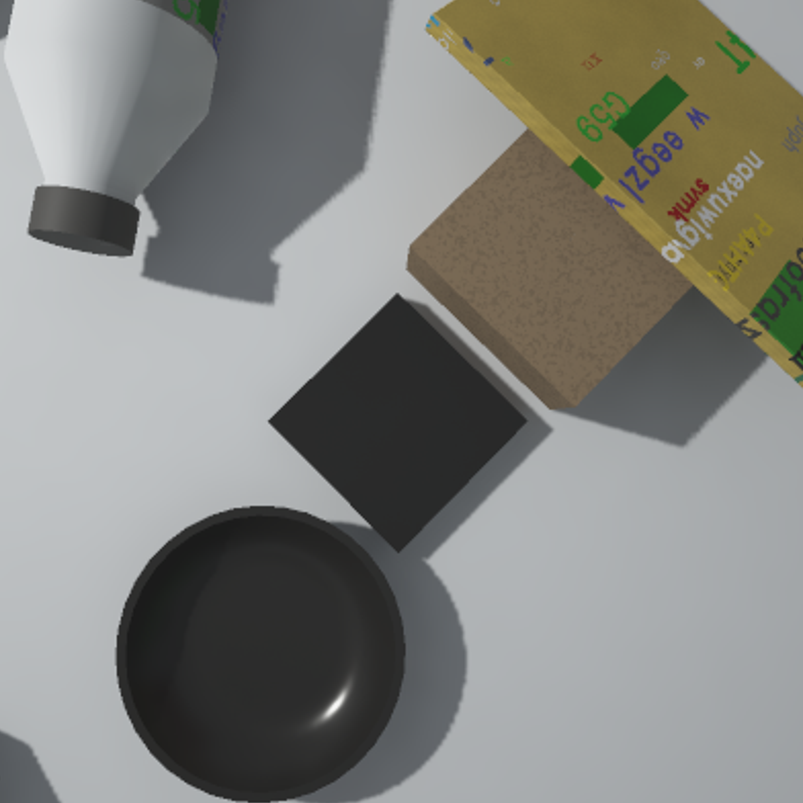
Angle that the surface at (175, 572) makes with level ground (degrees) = 47
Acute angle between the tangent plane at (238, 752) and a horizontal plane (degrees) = 41
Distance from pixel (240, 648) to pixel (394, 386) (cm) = 9.6
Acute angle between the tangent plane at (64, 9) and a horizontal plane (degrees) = 8
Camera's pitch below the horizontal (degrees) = 88
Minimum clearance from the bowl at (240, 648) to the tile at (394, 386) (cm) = 1.0
